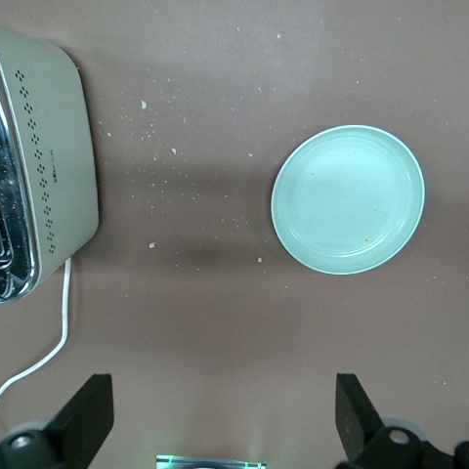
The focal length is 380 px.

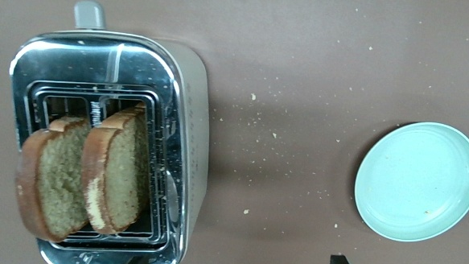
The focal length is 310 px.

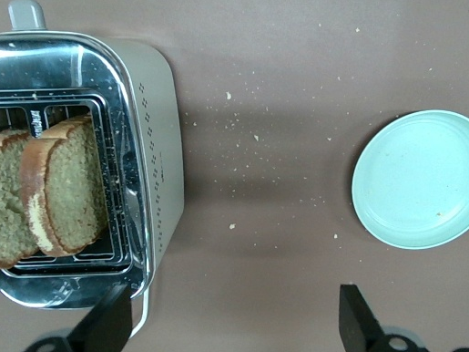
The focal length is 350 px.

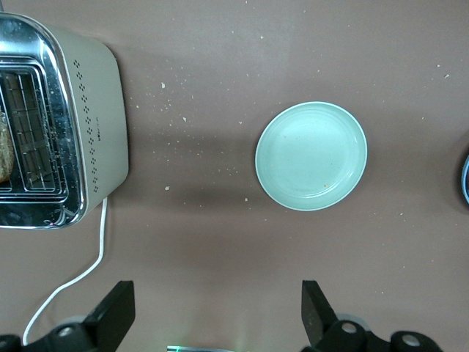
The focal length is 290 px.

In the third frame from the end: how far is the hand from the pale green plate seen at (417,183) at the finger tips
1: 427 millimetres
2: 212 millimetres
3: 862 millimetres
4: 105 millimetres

1

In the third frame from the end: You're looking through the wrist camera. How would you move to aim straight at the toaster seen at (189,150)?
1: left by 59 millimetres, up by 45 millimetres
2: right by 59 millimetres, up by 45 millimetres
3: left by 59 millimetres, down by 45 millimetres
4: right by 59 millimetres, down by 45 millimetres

1

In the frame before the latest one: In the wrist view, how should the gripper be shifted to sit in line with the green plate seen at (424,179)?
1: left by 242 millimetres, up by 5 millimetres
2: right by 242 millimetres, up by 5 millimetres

2

